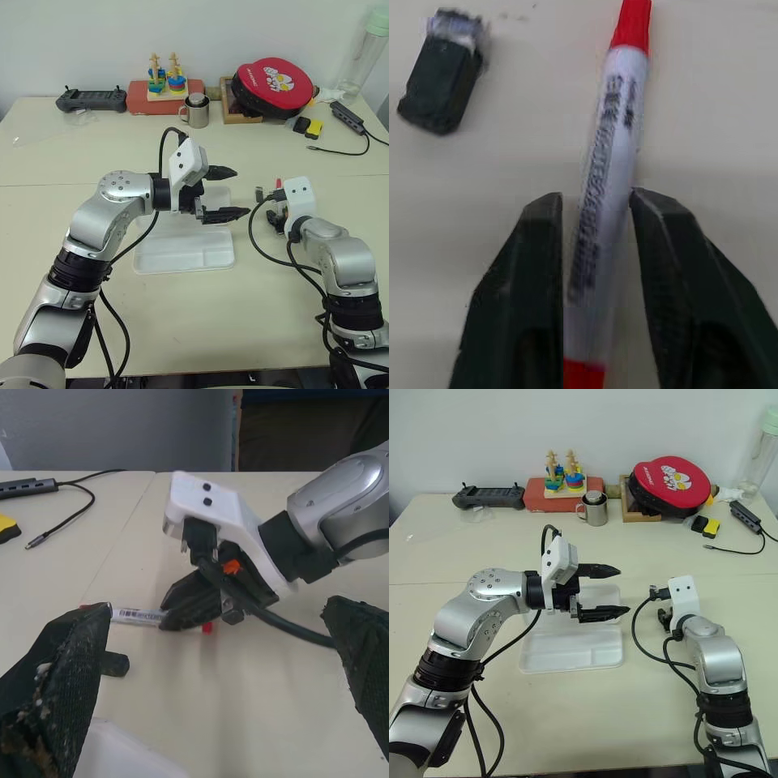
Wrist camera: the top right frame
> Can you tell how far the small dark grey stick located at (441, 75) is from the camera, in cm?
roughly 12.3 cm
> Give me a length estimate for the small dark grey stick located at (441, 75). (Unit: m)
roughly 0.040 m
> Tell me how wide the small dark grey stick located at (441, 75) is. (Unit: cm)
roughly 1.9 cm
